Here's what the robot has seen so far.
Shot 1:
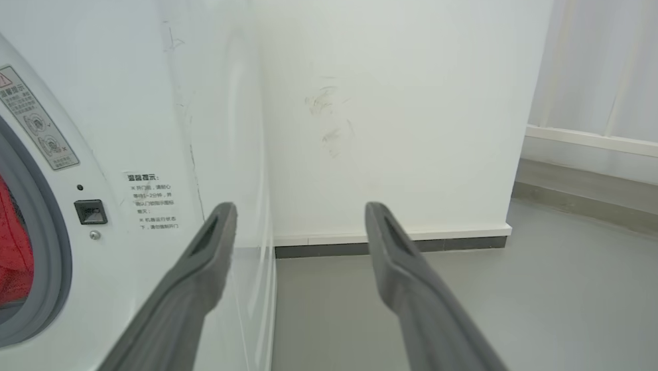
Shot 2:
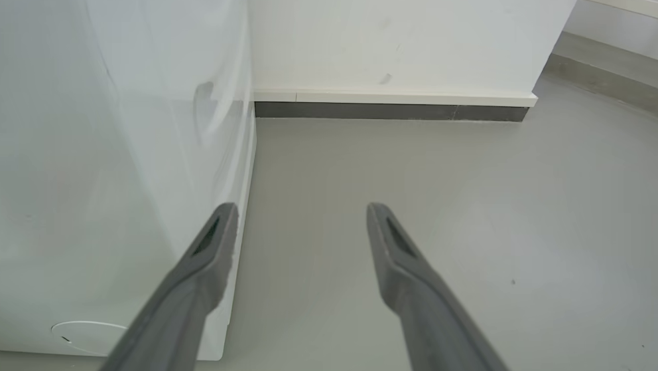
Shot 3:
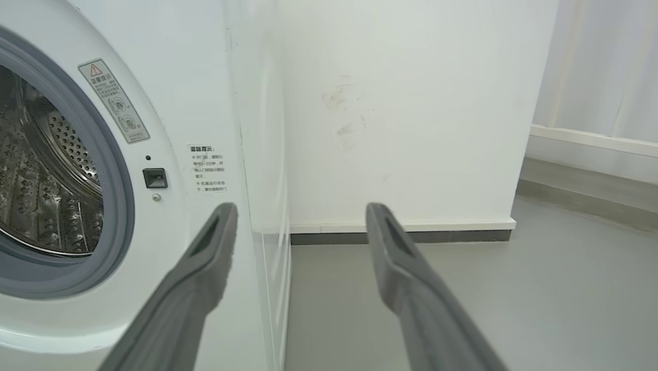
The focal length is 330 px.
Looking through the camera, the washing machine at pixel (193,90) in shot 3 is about 28 cm away.
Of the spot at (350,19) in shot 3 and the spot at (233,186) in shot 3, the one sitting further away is the spot at (350,19) in shot 3.
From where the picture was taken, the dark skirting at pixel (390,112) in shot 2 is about 86 cm away.
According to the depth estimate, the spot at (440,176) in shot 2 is 73 cm from the camera.
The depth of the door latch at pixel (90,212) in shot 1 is 26 cm.
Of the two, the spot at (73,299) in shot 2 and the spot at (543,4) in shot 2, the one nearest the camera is the spot at (73,299) in shot 2.
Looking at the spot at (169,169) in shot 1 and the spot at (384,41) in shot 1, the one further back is the spot at (384,41) in shot 1.
